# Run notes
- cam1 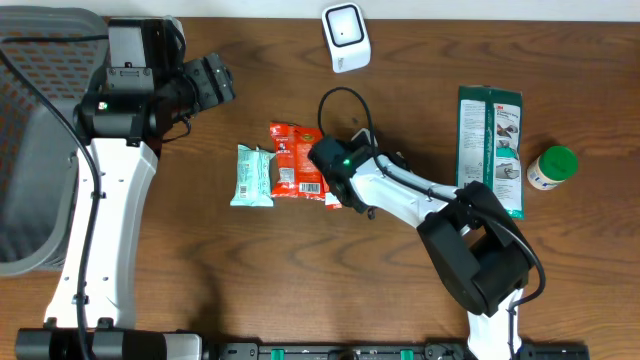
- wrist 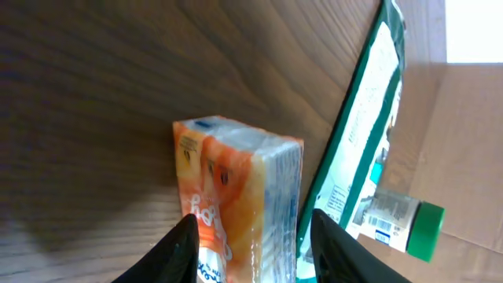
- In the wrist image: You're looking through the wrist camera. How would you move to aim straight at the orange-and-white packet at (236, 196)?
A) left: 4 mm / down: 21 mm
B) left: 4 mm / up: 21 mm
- B) left: 4 mm / up: 21 mm
